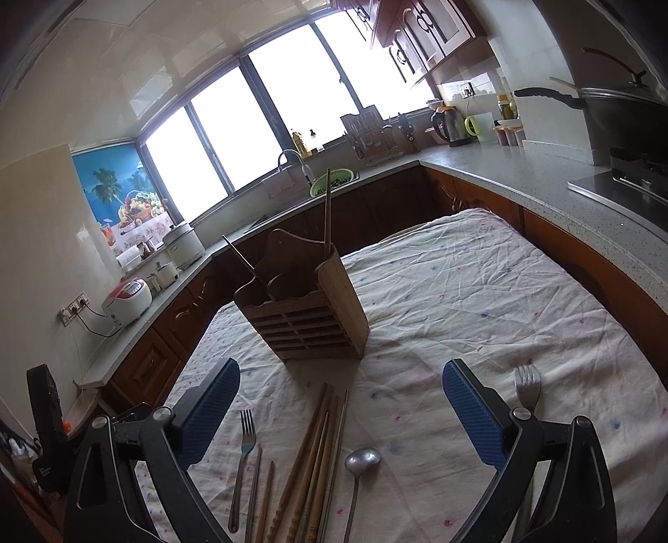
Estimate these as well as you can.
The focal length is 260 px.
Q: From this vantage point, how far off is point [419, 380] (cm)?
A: 26.6
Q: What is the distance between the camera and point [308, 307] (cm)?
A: 30.9
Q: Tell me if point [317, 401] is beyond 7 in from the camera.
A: Yep
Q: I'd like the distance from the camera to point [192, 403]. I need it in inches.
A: 2.9
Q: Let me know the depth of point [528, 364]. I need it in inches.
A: 8.2
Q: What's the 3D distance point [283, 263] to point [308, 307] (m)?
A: 0.088
